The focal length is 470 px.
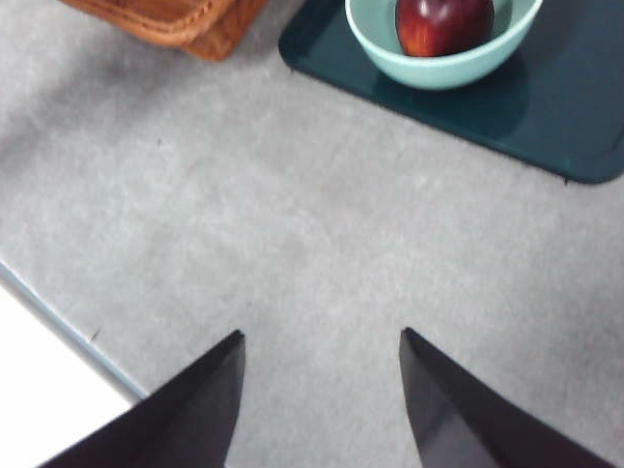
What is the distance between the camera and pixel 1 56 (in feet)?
1.611

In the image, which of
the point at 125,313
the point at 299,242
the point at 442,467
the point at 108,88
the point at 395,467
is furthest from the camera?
the point at 108,88

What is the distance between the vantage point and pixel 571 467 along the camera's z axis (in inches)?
2.57

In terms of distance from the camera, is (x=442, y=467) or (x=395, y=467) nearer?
(x=442, y=467)

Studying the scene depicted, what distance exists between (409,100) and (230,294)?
184 mm

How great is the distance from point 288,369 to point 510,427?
22.5cm

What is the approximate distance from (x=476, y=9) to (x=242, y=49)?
0.197 metres

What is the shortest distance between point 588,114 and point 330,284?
0.631 ft

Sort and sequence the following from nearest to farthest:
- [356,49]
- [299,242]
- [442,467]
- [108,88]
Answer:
[442,467] → [299,242] → [356,49] → [108,88]

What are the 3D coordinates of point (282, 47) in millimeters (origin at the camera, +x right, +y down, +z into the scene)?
(-24, -152, 379)

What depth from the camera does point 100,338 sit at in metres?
0.336

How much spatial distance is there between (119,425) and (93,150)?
1.228 feet

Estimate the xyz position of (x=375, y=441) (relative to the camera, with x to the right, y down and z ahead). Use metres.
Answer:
(0.036, 0.116, 0.262)

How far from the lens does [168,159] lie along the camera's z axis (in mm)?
377

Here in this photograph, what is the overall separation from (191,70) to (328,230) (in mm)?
201

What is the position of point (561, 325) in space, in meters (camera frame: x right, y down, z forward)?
(0.136, 0.050, 0.255)

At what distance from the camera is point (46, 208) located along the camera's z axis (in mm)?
396

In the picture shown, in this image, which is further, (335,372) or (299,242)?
(299,242)

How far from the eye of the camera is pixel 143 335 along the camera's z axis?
32.7 centimetres

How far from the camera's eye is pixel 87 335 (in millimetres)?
340

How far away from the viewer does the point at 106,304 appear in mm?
345

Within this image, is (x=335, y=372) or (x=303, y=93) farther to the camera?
(x=303, y=93)

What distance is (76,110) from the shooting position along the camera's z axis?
0.428 meters
